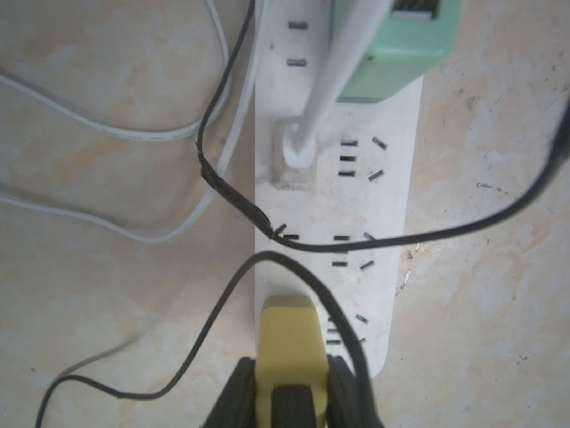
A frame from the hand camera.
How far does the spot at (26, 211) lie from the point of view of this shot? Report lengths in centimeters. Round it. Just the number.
13
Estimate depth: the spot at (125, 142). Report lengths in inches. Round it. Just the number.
5
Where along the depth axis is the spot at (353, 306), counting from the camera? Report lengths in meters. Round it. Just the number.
0.12
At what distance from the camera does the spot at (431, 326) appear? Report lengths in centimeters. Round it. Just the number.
16
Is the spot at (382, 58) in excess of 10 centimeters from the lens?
no
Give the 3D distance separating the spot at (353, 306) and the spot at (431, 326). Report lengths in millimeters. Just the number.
74
